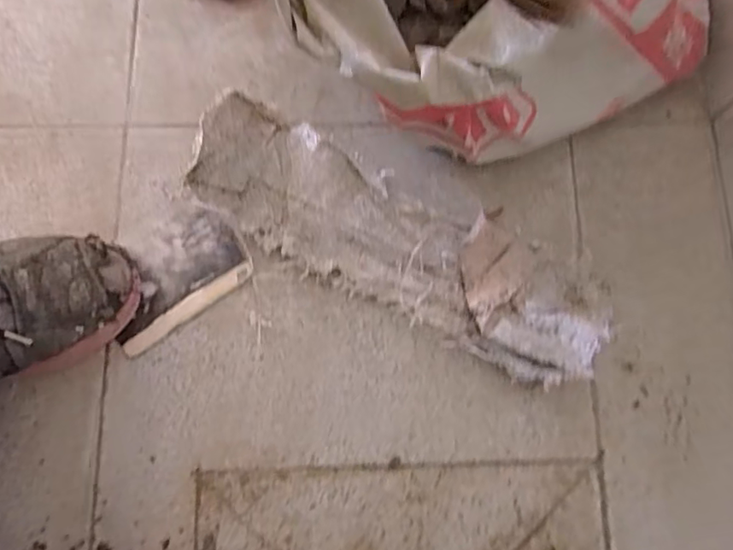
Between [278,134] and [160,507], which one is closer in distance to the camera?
[160,507]

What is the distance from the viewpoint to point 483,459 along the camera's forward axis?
447mm

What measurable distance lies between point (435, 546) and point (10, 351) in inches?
13.94

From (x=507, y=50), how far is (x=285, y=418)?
31.6 cm

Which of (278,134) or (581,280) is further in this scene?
(278,134)

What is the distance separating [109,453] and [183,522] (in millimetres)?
80

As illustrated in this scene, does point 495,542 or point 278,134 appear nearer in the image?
point 495,542

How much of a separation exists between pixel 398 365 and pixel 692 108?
365mm

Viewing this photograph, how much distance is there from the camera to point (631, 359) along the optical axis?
0.464 metres

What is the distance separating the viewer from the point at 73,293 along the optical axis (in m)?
0.430

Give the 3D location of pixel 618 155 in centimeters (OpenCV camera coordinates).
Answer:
(22.5, -10.6, 49.6)

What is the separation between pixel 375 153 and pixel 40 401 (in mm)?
348

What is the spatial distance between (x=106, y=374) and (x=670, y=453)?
1.520 feet

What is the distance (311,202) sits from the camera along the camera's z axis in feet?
1.553

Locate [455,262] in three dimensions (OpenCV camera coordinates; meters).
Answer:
(0.076, -0.011, 0.474)

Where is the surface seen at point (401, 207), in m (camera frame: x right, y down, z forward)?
(0.031, -0.059, 0.480)

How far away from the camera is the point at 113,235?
48.6 centimetres

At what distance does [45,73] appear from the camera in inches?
20.50

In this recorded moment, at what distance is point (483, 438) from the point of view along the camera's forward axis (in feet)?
1.483

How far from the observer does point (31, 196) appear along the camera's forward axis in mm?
493

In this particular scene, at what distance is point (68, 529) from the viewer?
433mm
